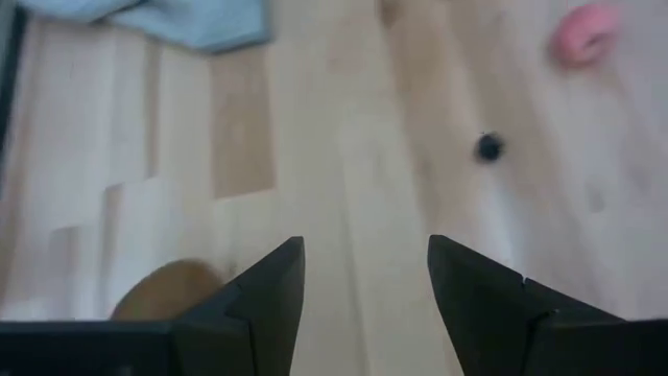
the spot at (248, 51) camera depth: 25.9cm
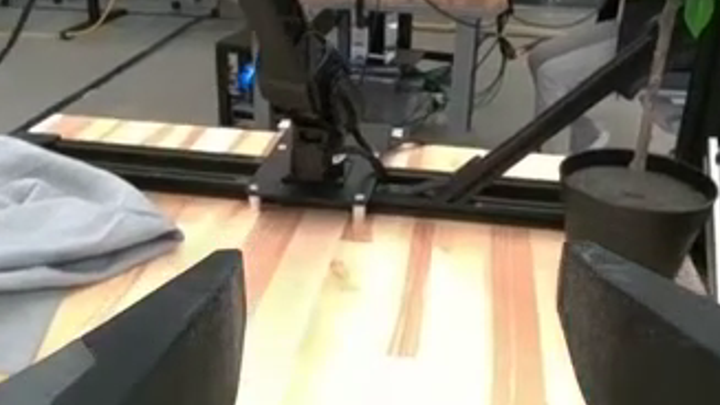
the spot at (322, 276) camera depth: 62.7cm
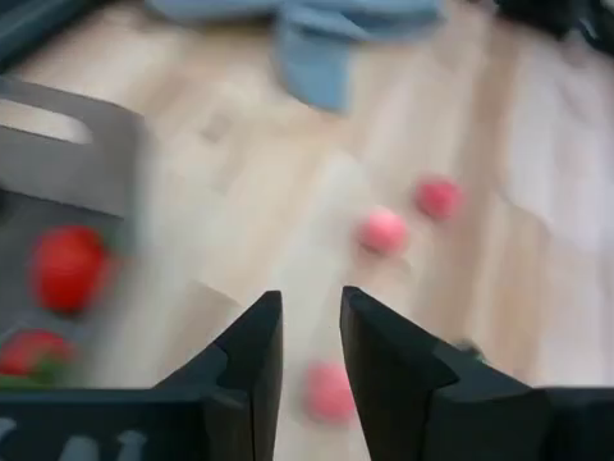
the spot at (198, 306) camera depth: 22.8cm
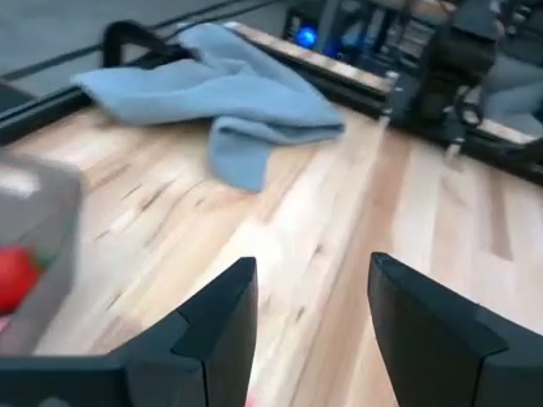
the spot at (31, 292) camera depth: 22.2cm
